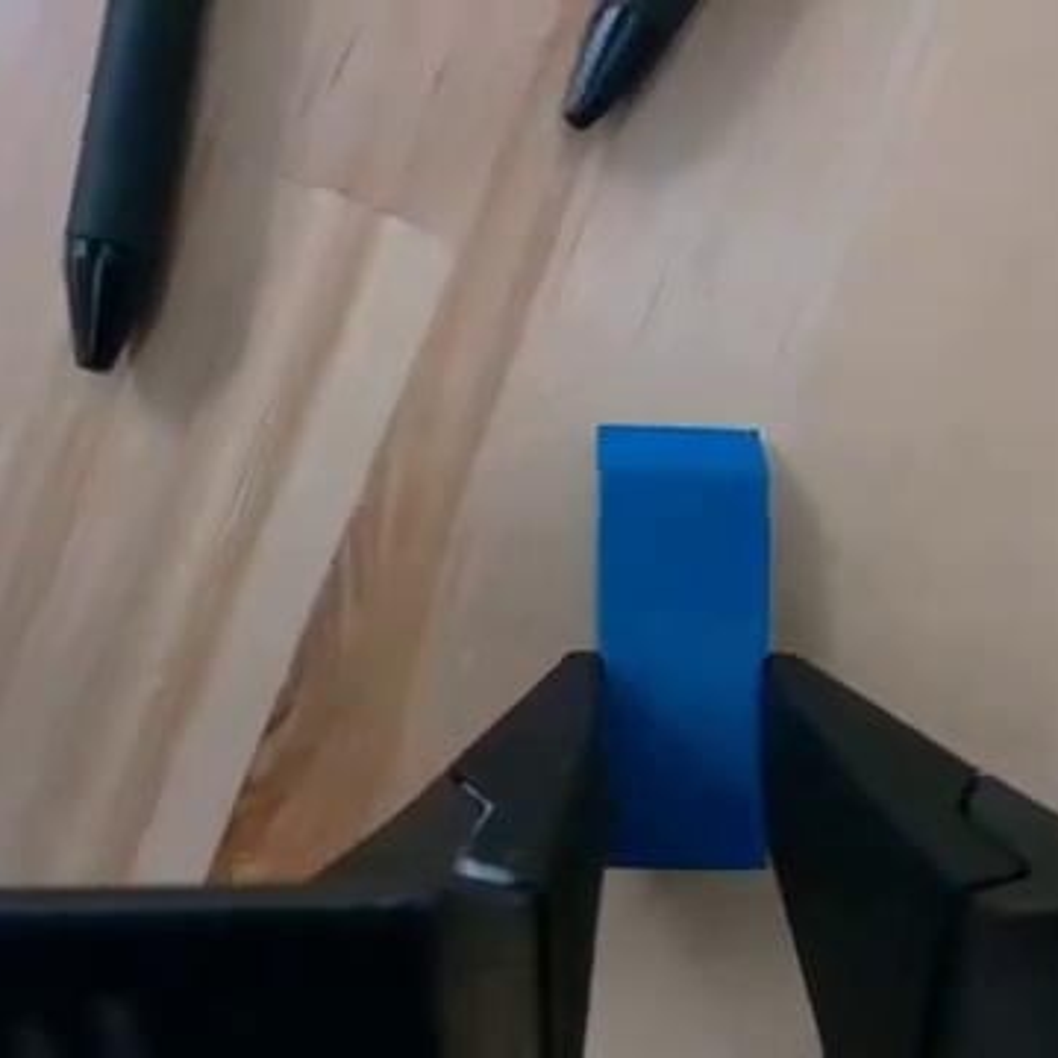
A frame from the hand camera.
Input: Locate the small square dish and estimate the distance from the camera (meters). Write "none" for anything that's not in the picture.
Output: none
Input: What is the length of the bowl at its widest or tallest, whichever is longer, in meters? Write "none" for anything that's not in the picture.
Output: none
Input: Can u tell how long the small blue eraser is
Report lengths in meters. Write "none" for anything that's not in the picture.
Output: 0.049 m
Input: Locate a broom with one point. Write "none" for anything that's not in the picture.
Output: none
